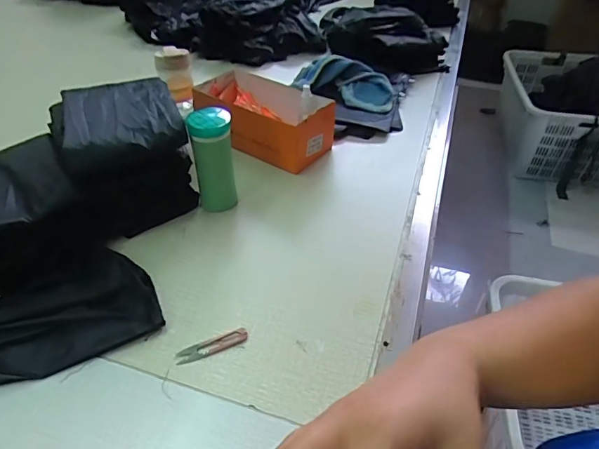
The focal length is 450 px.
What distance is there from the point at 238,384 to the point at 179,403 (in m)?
0.078

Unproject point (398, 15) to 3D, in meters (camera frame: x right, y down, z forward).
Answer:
(0.360, -0.763, 1.641)

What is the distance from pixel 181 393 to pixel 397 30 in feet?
4.465

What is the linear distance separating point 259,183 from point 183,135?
8.93 inches

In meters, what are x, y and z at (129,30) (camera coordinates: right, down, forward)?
(-0.618, -0.706, 1.610)

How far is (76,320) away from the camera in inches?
25.62

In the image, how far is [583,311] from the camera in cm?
32.9

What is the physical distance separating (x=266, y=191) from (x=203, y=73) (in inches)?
26.63

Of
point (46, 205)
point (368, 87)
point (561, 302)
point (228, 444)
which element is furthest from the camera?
point (368, 87)

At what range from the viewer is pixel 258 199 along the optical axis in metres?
0.923

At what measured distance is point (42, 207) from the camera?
0.678 m

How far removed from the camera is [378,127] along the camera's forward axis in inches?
45.76

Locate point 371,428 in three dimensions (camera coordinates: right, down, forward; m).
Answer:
(0.035, 0.099, 0.219)

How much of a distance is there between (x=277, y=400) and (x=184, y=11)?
146.8 cm

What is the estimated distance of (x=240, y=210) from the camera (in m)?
0.895

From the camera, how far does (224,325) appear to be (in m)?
0.670

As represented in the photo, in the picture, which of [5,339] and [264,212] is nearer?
[5,339]

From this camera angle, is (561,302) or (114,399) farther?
(114,399)

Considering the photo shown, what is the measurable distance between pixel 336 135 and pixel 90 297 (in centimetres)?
66.7

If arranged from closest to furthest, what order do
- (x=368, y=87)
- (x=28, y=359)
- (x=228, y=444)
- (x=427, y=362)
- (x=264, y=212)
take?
(x=427, y=362) → (x=228, y=444) → (x=28, y=359) → (x=264, y=212) → (x=368, y=87)

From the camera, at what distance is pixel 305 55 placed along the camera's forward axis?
1532 mm

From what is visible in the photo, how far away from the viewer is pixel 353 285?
76.7cm

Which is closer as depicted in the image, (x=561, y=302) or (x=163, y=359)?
(x=561, y=302)
